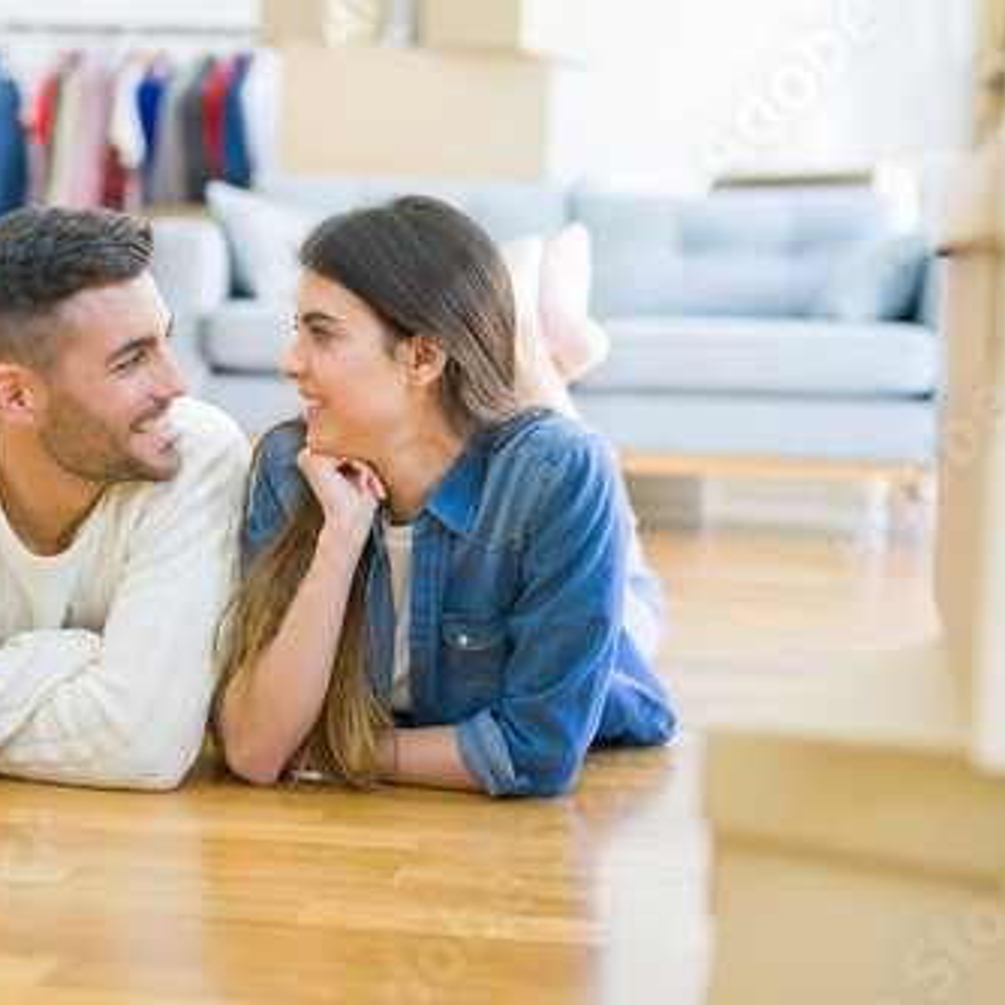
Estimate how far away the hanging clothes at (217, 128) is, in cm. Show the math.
Endpoints: (220, 63), (214, 179)
Real size ≈ 39.3 cm
Apparent size = sqrt((220 - 214)^2 + (179 - 63)^2) = 116 px
Focal length ≈ 1700 px
Distance = focal length * real size / apparent size = 1700 * 39.3 / 116 = 575.9 cm
